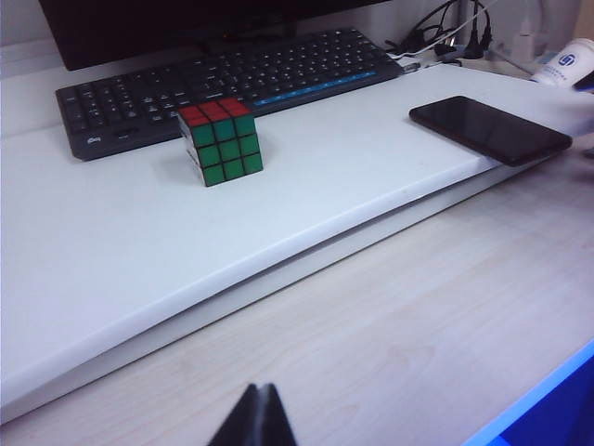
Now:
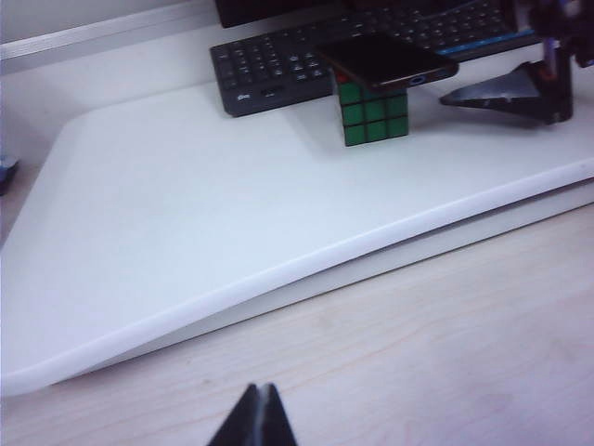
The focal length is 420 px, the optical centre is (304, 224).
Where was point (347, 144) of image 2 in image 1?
[207, 184]
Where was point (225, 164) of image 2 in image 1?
[73, 212]
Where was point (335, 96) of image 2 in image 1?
[187, 138]
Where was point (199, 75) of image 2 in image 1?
[44, 119]
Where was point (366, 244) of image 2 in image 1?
[221, 281]
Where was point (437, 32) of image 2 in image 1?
[286, 75]
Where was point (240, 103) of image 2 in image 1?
[91, 147]
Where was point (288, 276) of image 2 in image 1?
[140, 324]
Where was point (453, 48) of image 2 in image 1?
[300, 90]
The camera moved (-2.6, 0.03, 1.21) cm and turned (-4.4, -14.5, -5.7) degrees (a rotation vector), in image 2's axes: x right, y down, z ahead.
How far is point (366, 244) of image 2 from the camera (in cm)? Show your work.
Same point in image 1: (221, 281)
Lens distortion: small
Corrected for the turn = (221, 281) rotated by (4.4, 14.5, 5.7) degrees = (325, 245)
Shift in x = 325 − 366 = -41 px
Pixels from centre = 325 − 304 = 21 px
Depth = (focal length × move right − pixels from centre × move ahead) ÷ shift = (420 × (-2.6) − 21 × 1.21) ÷ (-41) = (-1092 − 25.41) ÷ (-41) = -1117.41 ÷ (-41) = 27.3 cm
